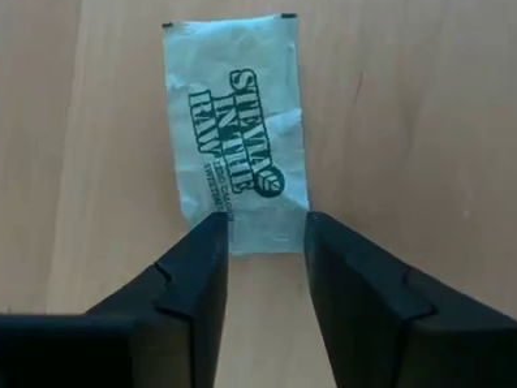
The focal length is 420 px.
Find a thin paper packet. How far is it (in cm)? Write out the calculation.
Pixel: (235, 123)
Opposite edges: (229, 21), (244, 253)
Span in pixels = √((244 − 229)² + (253 − 21)²) = 232 px
True span ≈ 6.1 cm
Distance from the camera = focal length × true span ÷ span in pixels = 420 × 6.1 ÷ 232 = 11.0 cm
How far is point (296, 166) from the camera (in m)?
0.11
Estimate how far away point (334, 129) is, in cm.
10.6
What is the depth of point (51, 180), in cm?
13.0
